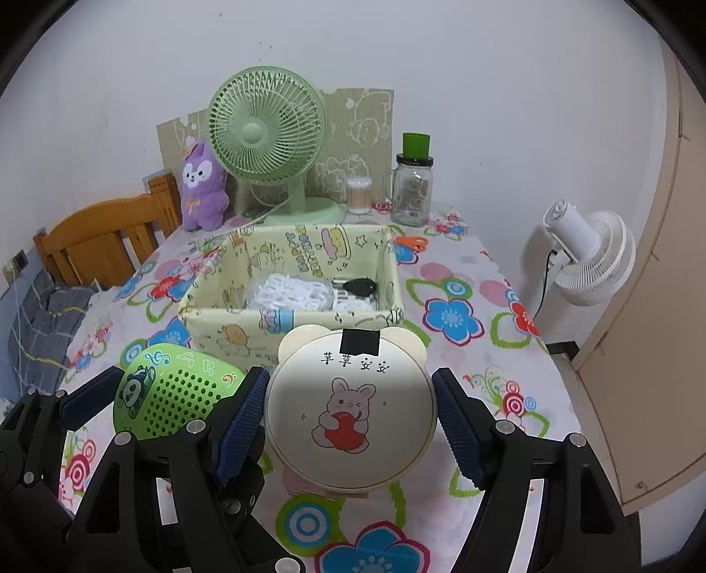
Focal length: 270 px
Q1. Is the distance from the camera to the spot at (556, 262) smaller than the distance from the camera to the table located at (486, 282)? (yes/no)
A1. no

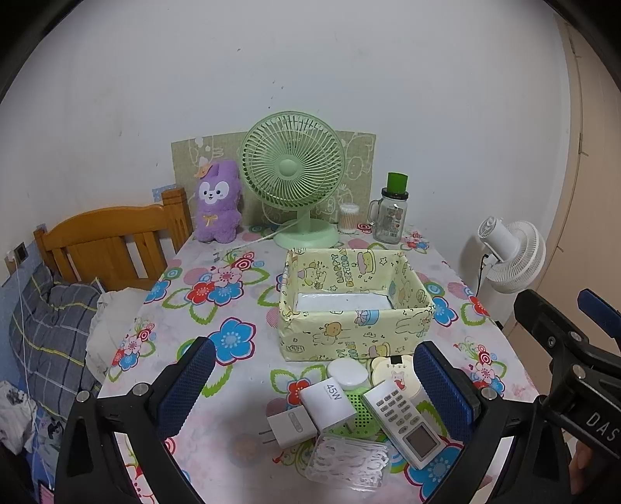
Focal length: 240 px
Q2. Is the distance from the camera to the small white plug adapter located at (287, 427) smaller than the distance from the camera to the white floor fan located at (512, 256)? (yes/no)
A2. yes

